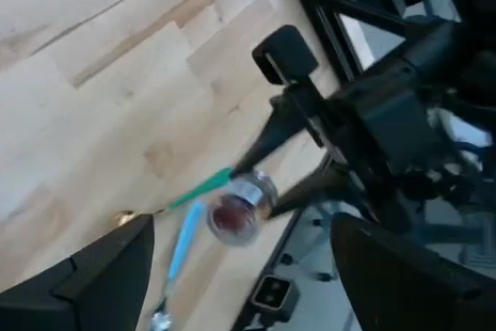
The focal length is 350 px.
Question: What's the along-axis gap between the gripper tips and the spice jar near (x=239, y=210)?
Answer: 12.1 cm.

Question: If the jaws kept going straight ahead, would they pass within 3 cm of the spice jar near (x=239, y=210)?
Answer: No.

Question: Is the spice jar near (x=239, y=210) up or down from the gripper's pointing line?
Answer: Down.

